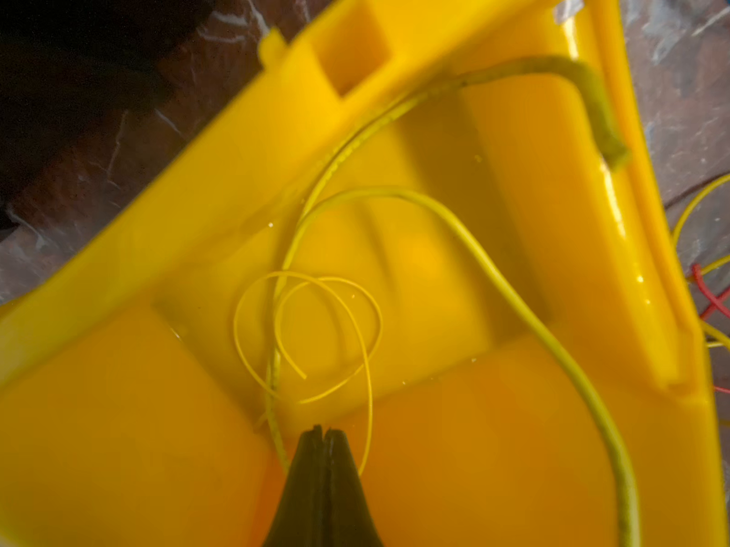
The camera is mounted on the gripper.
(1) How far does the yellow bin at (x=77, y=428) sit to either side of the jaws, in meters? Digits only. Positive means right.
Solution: -0.070
